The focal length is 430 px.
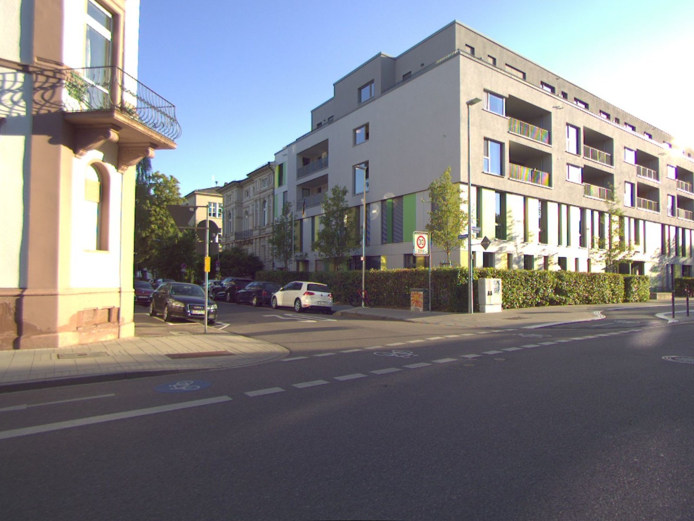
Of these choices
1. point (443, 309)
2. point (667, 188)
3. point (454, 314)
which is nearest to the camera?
point (454, 314)

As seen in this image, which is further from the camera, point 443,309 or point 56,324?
point 443,309

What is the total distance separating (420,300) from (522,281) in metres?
5.65

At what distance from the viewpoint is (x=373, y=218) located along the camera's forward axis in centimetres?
3073

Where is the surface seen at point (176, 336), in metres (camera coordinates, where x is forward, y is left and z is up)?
(10.42, 4.11, -1.76)

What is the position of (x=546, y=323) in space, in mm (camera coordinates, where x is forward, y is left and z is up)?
(13254, -6272, -1911)

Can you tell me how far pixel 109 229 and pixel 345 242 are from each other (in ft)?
61.2

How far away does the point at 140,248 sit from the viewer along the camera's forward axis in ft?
217

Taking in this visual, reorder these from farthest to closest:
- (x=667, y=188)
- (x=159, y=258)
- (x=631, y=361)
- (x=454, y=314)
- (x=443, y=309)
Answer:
(x=159, y=258) > (x=667, y=188) > (x=443, y=309) > (x=454, y=314) > (x=631, y=361)

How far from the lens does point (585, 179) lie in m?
36.7

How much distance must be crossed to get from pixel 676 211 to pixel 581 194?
799 inches

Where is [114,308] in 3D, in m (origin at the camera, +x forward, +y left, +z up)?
(10.60, 5.69, -1.12)

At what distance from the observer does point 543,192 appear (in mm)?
29233

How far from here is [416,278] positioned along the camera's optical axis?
66.4 feet

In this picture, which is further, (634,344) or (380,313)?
(380,313)

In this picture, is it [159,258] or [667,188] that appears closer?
[667,188]

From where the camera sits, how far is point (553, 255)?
98.6 feet

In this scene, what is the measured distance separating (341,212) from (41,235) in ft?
65.9

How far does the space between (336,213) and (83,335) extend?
20145 mm

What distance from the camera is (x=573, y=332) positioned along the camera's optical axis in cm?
1071

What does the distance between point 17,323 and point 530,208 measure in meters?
27.8

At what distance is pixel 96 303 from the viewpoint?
9982 millimetres

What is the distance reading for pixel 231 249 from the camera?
4446 centimetres
